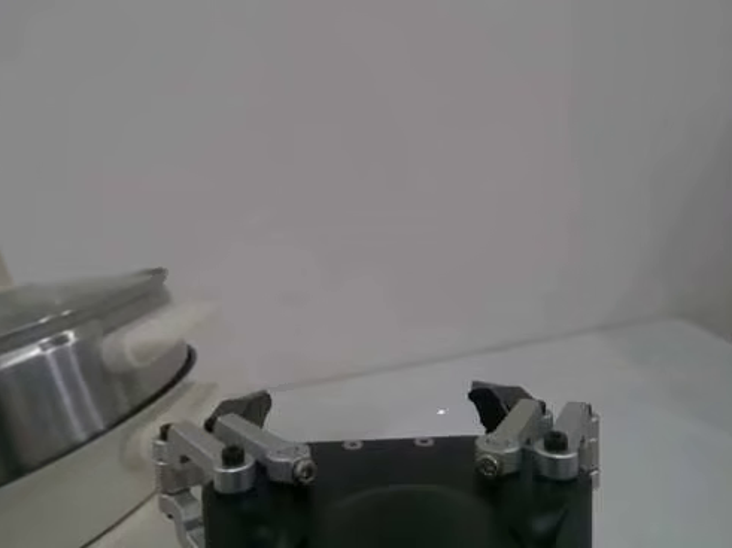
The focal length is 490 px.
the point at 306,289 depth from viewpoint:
25.5 inches
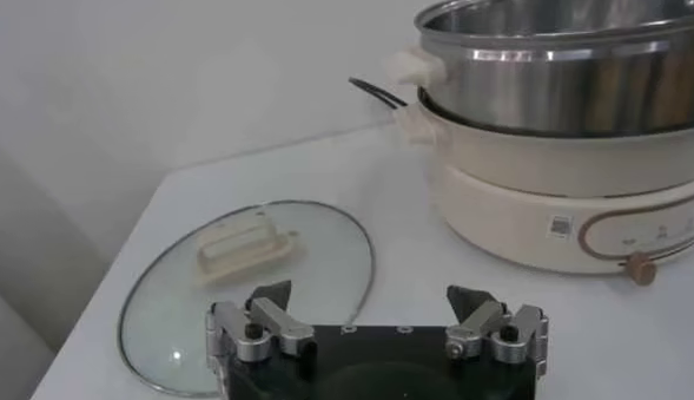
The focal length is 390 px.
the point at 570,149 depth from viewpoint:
11.2 inches
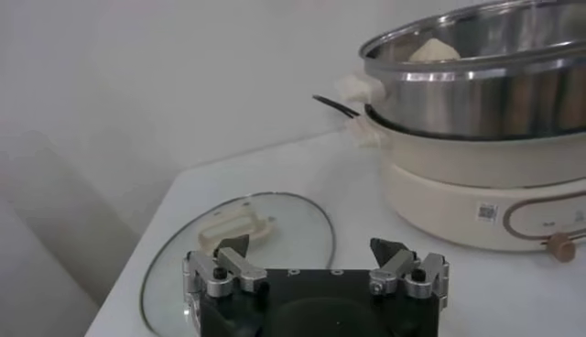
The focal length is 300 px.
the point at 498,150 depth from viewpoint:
10.5 inches
